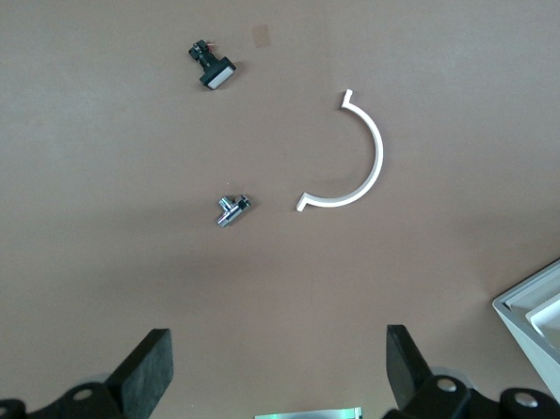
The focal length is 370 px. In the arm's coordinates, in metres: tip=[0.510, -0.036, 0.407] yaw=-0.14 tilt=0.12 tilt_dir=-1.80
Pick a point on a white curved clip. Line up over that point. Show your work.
White curved clip: pixel (308, 198)
Spot straight below the gripper: (300, 183)
Gap right in the image ≈ 0.012 m
Gap up in the image ≈ -0.021 m
Image right, in the arm's axes = (cos(yaw), sin(yaw)) = (cos(-0.14), sin(-0.14)) = (0.990, -0.140)
Image up, in the arm's axes = (-sin(yaw), cos(yaw)) = (0.140, 0.990)
Move = gap right × image right + gap up × image up = 0.012 × (0.990, -0.140) + (-0.021) × (0.140, 0.990) = (0.009, -0.022) m
New position = tip + move = (0.510, -0.036) + (0.009, -0.022) = (0.519, -0.058) m
Length of the move = √(0.009² + (-0.022)²) = 0.024 m
Lined up already (within 0.02 m)? 0.024 ≥ 0.02, so no
